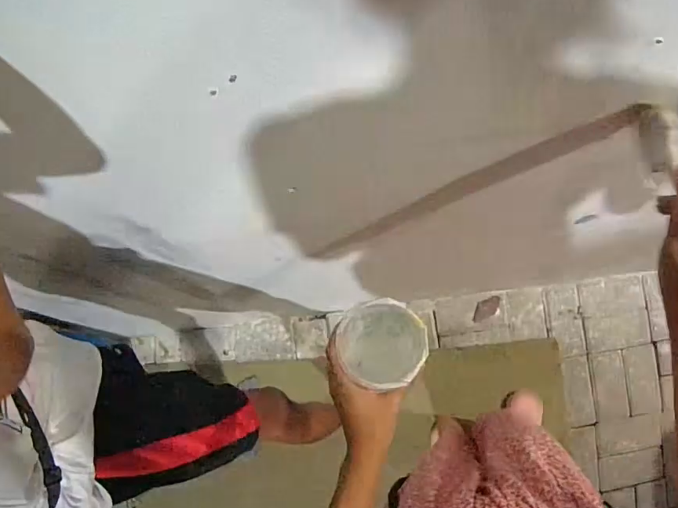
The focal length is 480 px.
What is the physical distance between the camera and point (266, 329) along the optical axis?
59.46 inches

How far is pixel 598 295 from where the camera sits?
1.271 metres

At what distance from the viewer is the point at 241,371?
1522 millimetres

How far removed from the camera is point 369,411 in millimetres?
468

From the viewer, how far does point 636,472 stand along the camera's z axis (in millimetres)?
1122

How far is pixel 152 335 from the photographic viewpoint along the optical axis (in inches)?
63.95

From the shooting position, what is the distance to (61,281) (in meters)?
1.147

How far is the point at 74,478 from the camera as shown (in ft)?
1.606

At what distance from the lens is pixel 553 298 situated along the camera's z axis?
129.7 centimetres
